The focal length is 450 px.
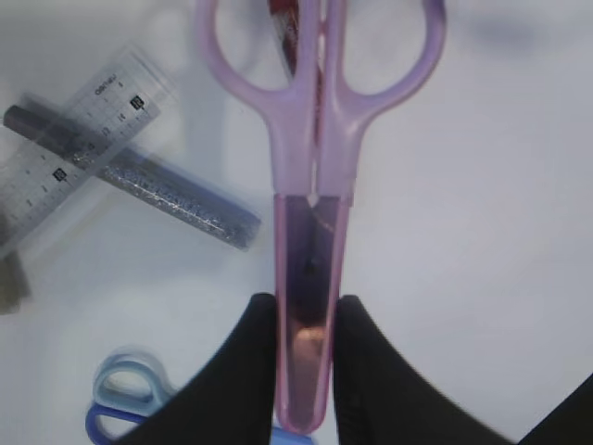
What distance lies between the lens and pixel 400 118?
230mm

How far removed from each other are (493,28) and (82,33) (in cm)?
19.9

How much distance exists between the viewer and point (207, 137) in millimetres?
229

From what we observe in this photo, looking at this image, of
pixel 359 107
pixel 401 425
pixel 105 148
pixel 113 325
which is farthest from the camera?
pixel 113 325

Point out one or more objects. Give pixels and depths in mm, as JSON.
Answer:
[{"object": "blade", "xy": [305, 278], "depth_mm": 115}]

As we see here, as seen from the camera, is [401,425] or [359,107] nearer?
[401,425]

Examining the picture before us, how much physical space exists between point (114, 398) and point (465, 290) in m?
0.193

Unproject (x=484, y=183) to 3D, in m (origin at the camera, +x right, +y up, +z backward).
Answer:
(0.096, 0.013, -0.235)

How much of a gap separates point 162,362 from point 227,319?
0.137 ft

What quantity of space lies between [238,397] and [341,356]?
0.096 feet

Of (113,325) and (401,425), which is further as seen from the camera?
(113,325)

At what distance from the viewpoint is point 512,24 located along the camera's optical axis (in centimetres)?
22.5

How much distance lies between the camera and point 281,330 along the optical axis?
0.390 feet

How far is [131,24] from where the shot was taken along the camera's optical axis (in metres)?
0.222

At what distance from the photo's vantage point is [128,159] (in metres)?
0.226

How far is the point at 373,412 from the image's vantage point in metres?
0.070

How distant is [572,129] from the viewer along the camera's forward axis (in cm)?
23.2

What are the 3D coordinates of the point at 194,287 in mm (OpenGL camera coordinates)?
(-54, -42, -239)
